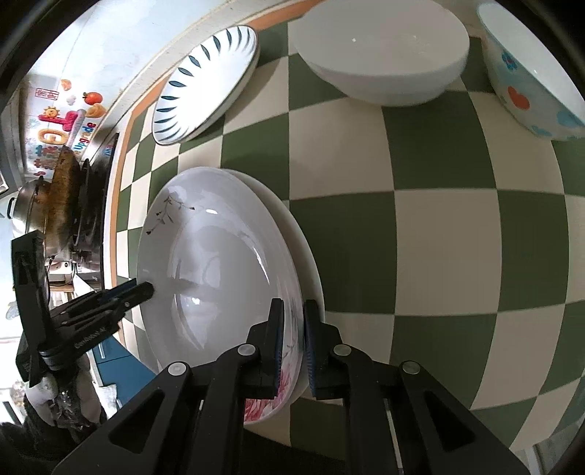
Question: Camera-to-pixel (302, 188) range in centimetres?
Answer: The estimated depth of pixel (302, 188) from the camera is 15.7 cm.

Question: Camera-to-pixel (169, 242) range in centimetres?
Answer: The estimated depth of pixel (169, 242) from the camera is 20.0 cm.

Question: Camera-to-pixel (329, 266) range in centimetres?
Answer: The estimated depth of pixel (329, 266) from the camera is 14.8 cm.

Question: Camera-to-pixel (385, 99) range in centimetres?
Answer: The estimated depth of pixel (385, 99) from the camera is 10.3 cm.

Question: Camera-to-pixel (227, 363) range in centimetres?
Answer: The estimated depth of pixel (227, 363) from the camera is 6.8 cm.

